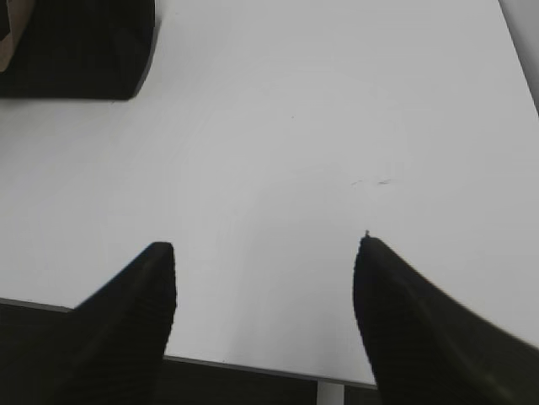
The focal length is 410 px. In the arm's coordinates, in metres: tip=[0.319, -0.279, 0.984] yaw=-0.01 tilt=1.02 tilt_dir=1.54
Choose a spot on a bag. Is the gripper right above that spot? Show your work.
Bag: pixel (76, 45)
Where the gripper would land: (251, 388)
Offset right in the picture ≈ -0.175 m
Offset up in the picture ≈ 0.300 m
Picture right, in the arm's axes = (cos(yaw), sin(yaw)) = (cos(-0.01), sin(-0.01)) = (1.000, -0.010)
Picture up, in the arm's axes = (-sin(yaw), cos(yaw)) = (0.010, 1.000)
Move = offset right * picture right + offset up * picture up = -0.175 * (1.000, -0.010) + 0.300 * (0.010, 1.000) = (-0.172, 0.302) m
New position = tip + move = (0.319, -0.279) + (-0.172, 0.302) = (0.147, 0.023) m
Length of the move = sqrt((-0.172)^2 + 0.302^2) = 0.348 m
Lined up (within 0.02 m)? 0.348 >= 0.02, so no
